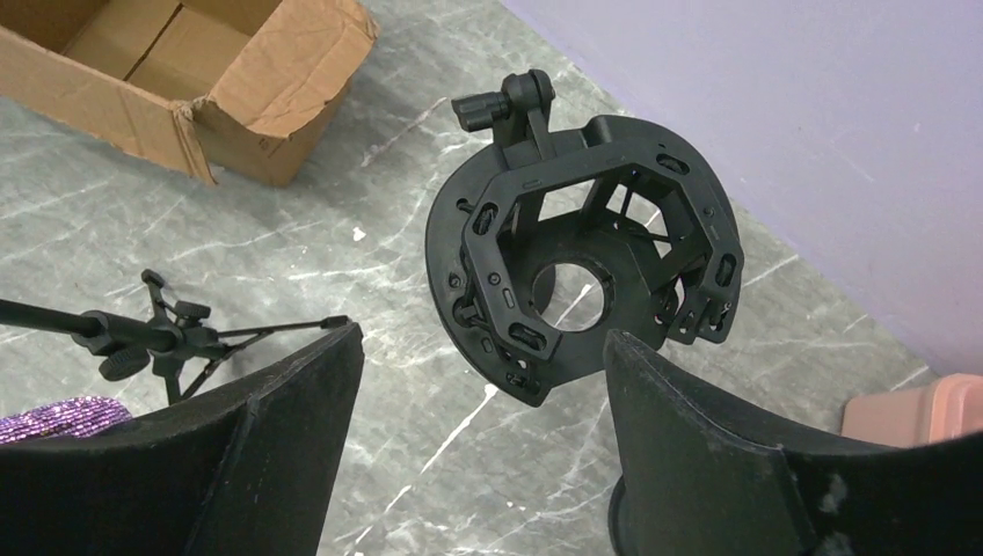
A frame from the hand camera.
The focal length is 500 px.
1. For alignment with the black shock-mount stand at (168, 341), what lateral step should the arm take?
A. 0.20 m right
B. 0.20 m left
B. 0.20 m left
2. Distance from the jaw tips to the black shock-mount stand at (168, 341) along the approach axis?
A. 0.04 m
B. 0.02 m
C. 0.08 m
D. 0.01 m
C. 0.08 m
